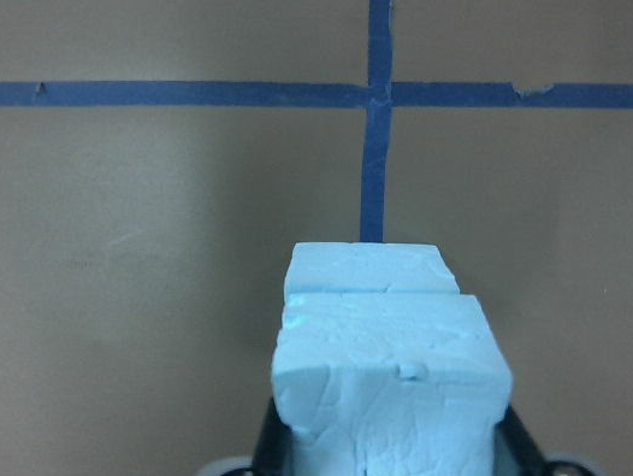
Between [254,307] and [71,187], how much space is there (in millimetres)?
93

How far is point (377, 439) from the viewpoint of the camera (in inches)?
5.57

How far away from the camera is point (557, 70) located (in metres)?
0.218

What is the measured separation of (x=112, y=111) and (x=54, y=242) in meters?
0.064

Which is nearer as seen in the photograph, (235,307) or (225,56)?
(225,56)

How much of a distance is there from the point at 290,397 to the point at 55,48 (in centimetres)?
17.5

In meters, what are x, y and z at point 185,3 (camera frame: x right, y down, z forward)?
(-0.051, -0.093, 0.220)

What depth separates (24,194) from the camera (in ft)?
0.801

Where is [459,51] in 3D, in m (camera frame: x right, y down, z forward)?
(0.057, -0.074, 0.219)

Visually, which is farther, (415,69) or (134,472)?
(134,472)

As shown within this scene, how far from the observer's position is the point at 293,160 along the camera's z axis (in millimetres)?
234

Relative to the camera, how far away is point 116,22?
224 mm

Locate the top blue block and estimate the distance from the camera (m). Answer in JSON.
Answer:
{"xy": [390, 395], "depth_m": 0.140}

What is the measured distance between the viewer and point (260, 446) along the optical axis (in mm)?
134

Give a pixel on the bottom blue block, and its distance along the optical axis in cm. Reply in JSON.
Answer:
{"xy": [370, 269], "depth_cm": 20.9}

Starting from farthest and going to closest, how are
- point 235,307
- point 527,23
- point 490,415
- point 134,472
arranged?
point 134,472 → point 235,307 → point 527,23 → point 490,415

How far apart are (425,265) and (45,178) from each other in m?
0.163

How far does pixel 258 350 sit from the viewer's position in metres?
0.256

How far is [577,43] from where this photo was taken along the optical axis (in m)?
0.215
